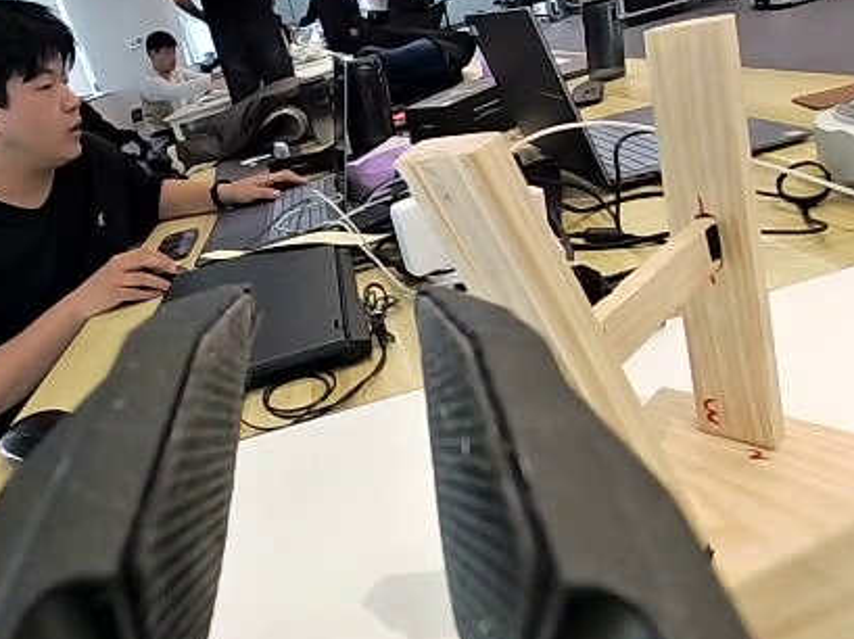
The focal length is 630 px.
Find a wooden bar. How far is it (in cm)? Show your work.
Location: (696, 55)
Opposite edges: (689, 22), (739, 441)
Size in pixels = √((739 − 689)² + (441 − 22)²) = 422 px
True size ≈ 20.7 cm
Distance = focal length × true size / size in pixels = 630 × 20.7 / 422 = 30.9 cm
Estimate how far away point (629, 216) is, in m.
0.71
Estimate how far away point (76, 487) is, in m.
0.06
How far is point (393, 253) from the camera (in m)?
0.78
